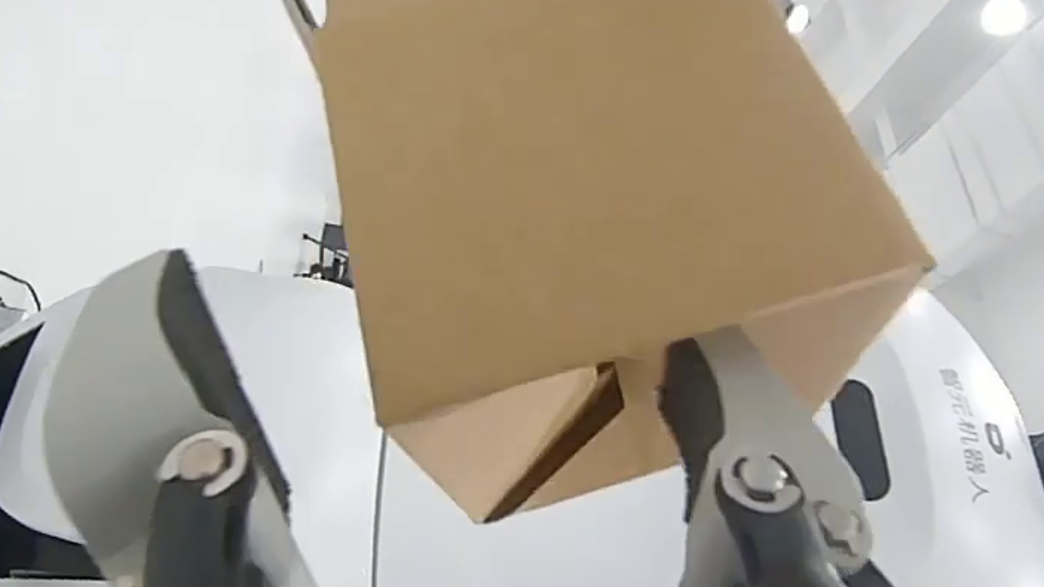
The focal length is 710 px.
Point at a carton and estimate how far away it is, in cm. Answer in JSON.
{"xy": [578, 144], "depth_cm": 11.8}
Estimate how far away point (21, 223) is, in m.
1.665
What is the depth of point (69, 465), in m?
0.083
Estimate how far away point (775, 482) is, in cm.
8.8
